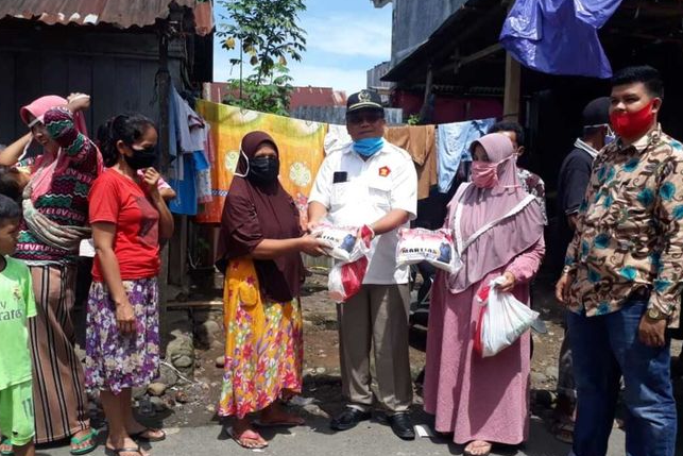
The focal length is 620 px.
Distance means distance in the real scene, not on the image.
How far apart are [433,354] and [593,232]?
128 cm

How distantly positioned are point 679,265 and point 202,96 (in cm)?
1137

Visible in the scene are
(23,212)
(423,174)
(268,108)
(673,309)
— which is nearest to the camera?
(673,309)

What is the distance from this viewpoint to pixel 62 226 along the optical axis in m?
3.42

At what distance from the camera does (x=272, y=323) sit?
3679 millimetres

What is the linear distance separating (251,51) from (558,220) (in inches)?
350

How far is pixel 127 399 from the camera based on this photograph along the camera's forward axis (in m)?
3.55

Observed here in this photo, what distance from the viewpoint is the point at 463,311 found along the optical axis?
12.1 ft

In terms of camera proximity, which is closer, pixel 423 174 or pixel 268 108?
pixel 423 174

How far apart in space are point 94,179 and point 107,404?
4.14ft

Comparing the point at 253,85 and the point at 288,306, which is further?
the point at 253,85

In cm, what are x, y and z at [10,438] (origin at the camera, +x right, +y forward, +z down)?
(-154, 286, 98)

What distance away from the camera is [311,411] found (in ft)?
14.0

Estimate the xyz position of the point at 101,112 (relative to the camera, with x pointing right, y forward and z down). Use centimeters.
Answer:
(-232, 593, -112)

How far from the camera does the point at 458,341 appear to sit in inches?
146

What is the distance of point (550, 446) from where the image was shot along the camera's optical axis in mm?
3780

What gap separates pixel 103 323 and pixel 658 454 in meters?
2.87

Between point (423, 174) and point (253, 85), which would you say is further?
point (253, 85)

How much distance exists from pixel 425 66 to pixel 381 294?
694cm

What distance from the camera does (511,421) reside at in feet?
11.8

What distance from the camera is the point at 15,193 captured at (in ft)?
11.4

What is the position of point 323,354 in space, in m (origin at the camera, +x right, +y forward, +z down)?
(-0.17, 5.66, 1.16)

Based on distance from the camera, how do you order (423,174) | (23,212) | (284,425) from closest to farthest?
(23,212)
(284,425)
(423,174)
